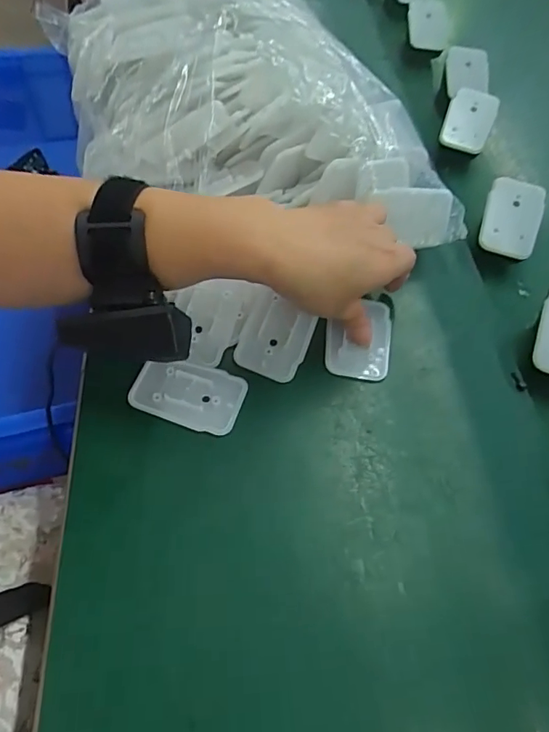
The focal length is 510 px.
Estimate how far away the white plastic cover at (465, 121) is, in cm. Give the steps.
Edges: (478, 90), (458, 151)
True span ≈ 5.9 cm
Apparent span = √((478 − 458)² + (151 − 90)²) = 64 px
Distance from the camera = focal length × true span / apparent span = 510 × 5.9 / 64 = 47.0 cm
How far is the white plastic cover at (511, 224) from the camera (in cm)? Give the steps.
Edges: (522, 181), (501, 256)
True span ≈ 6.2 cm
Apparent span = √((522 − 501)² + (256 − 181)²) = 78 px
Distance from the camera = focal length × true span / apparent span = 510 × 6.2 / 78 = 40.5 cm
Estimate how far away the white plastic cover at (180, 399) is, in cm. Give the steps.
Edges: (138, 375), (239, 412)
True span ≈ 6.9 cm
Apparent span = √((239 − 138)² + (412 − 375)²) = 108 px
Distance from the camera = focal length × true span / apparent span = 510 × 6.9 / 108 = 32.6 cm
